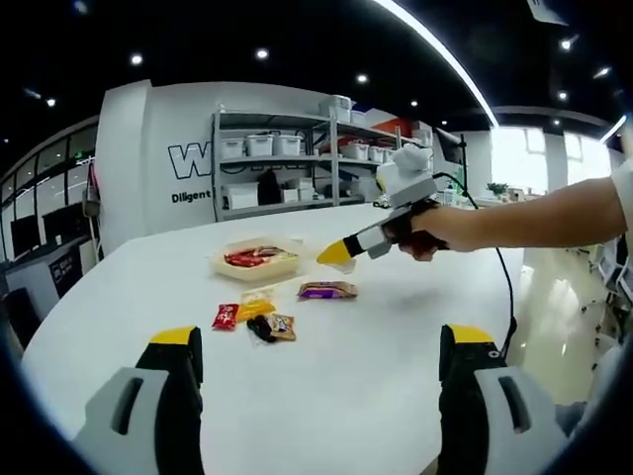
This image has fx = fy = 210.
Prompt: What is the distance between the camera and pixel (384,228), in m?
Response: 0.25 meters.

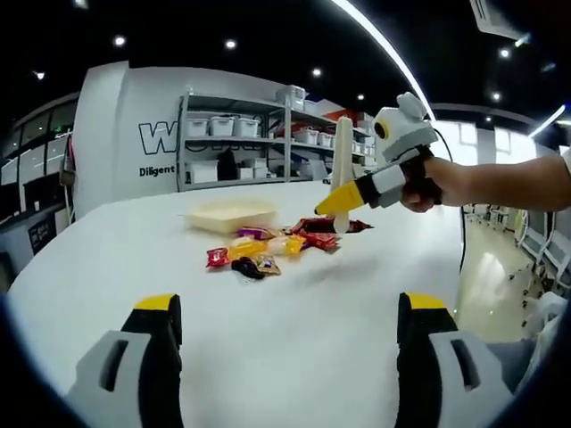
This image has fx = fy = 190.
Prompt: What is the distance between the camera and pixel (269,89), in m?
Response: 3.01 meters.

